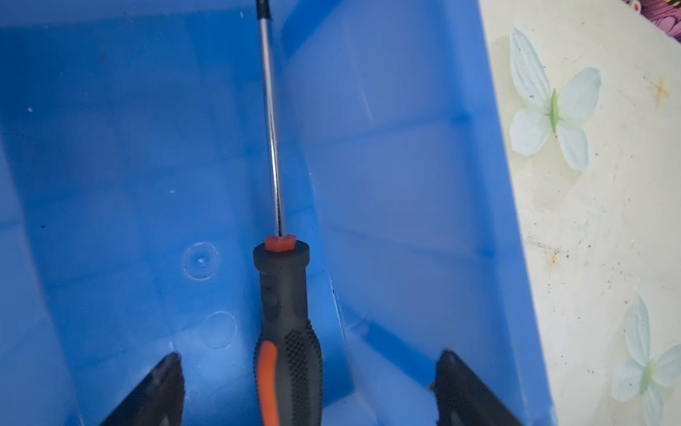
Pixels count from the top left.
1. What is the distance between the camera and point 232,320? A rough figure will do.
17 centimetres.
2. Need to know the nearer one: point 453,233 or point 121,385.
Point 453,233.
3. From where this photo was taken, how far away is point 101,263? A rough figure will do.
14 centimetres.
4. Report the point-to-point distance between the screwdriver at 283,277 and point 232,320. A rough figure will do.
5 centimetres.
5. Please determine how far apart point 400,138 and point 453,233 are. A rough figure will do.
3 centimetres.
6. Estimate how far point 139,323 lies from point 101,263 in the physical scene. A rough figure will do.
3 centimetres.
